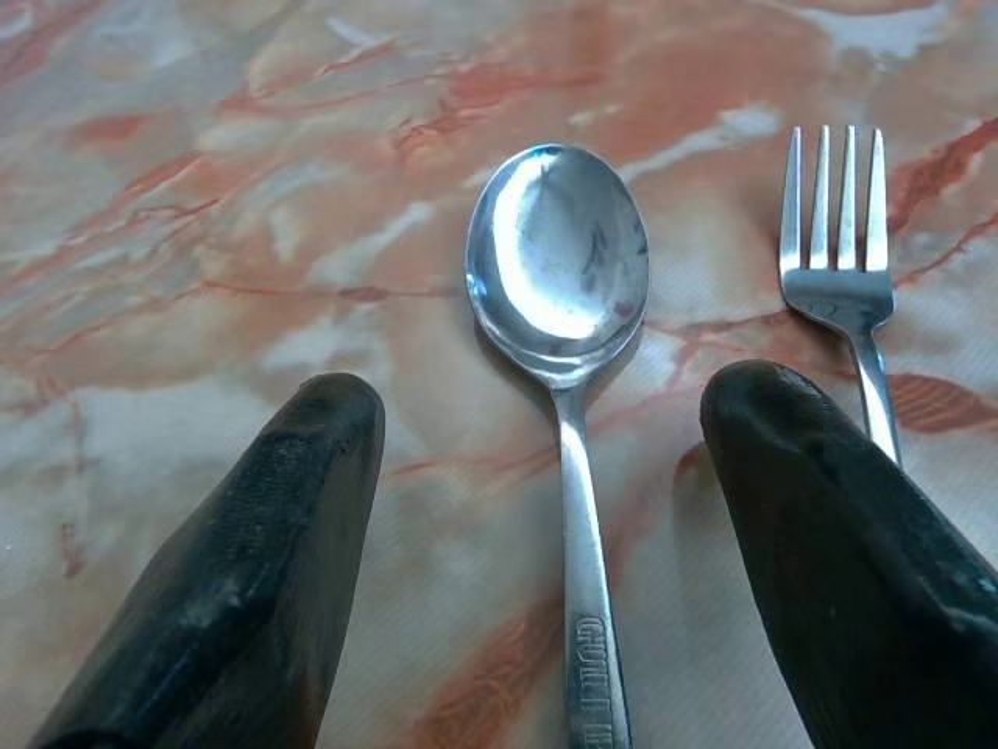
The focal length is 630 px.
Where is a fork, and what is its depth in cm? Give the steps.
Pixel: (844, 292)
Edge pixels: (785, 298), (893, 293)
Size in the image = sqrt((893 - 785)^2 + (298 - 293)^2) = 108 px
Physical size ≈ 2.3 cm
Depth = focal length * physical size / size in the image = 630 * 2.3 / 108 = 13.4 cm
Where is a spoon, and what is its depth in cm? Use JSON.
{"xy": [555, 253], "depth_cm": 13.9}
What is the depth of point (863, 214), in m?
0.156
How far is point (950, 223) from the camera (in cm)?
15.4
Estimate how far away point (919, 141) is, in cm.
17.2
